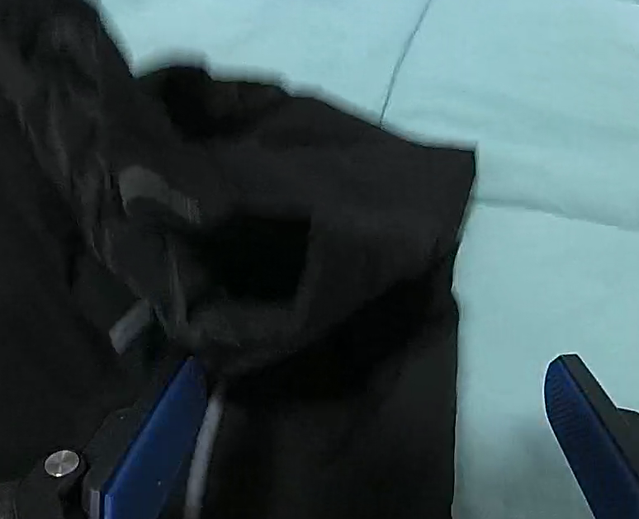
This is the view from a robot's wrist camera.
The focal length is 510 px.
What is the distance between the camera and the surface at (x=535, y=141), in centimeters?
approx. 34.8 cm
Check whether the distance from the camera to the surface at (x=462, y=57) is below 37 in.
yes
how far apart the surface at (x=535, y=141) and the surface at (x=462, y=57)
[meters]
approx. 0.119 m
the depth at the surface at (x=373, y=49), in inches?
approx. 16.5 in
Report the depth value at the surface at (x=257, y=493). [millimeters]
approx. 205 mm
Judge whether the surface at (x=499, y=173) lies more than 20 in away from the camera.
no
